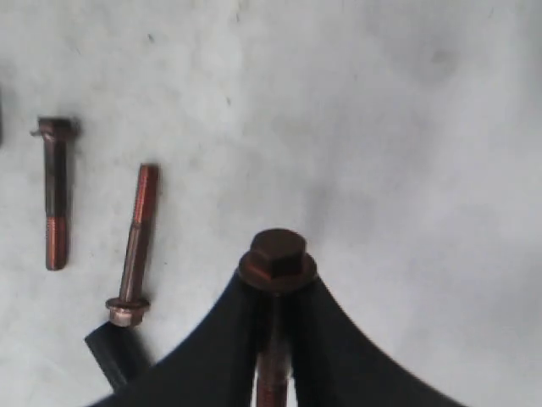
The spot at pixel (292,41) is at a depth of 0.175 m.
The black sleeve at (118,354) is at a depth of 0.193 m.
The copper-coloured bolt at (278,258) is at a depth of 0.094 m.
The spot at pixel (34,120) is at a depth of 0.210 m.
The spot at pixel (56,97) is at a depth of 0.205 m.
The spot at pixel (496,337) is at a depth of 0.168 m.
